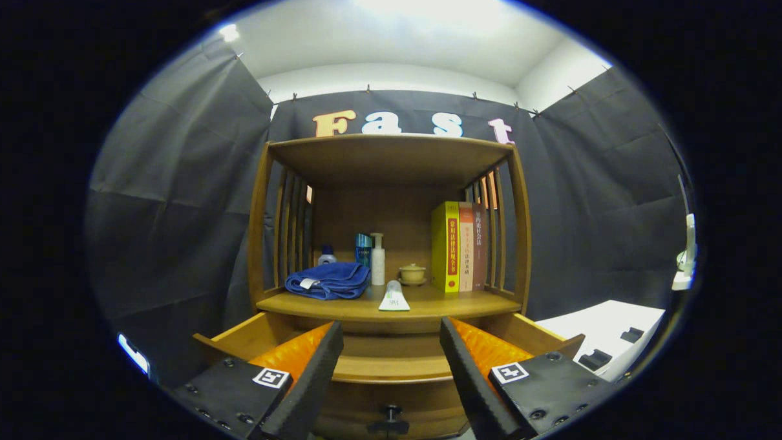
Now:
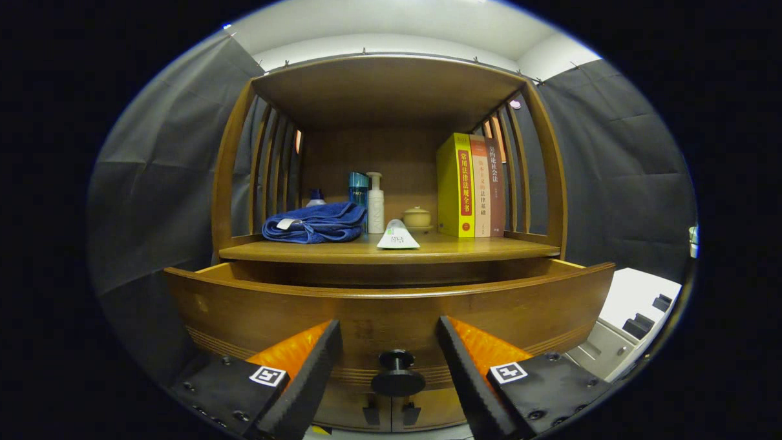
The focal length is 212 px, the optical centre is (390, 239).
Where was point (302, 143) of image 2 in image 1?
[313, 198]
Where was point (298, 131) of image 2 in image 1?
[308, 186]
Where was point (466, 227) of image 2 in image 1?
[451, 284]
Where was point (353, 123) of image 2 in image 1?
[359, 184]
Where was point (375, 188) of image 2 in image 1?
[378, 247]
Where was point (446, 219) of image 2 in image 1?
[437, 274]
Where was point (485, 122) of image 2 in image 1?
[475, 183]
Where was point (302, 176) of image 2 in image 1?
[313, 228]
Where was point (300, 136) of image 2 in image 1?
[311, 191]
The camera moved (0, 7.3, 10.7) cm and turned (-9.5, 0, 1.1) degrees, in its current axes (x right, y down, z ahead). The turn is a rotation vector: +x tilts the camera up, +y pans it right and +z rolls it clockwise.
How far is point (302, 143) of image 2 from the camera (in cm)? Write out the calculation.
Match in image 1: (313, 198)
Lens distortion: too large to triangulate
Depth by eye ≈ 55.5 cm
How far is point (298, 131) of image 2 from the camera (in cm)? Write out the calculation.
Match in image 1: (308, 186)
Lens distortion: too large to triangulate
Depth by eye ≈ 51.5 cm
